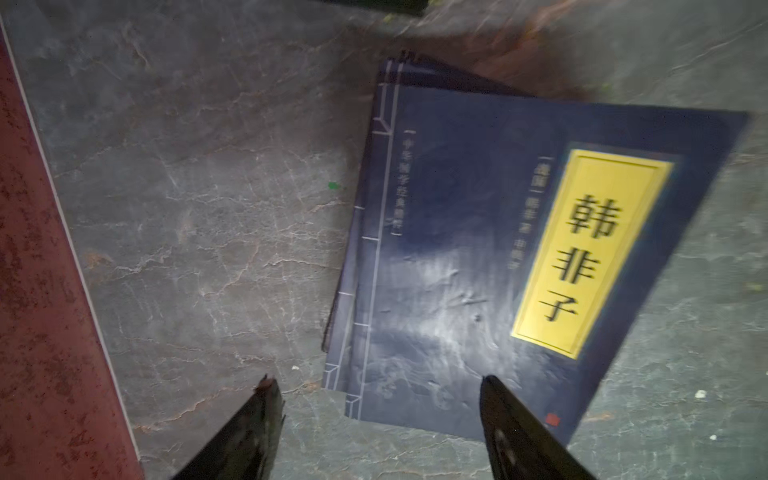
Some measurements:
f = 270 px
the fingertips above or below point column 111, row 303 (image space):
below
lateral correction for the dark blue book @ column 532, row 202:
right
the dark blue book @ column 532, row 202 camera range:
12.4 centimetres
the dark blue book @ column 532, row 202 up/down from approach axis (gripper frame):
4.6 centimetres up
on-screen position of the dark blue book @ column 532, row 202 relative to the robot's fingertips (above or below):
above
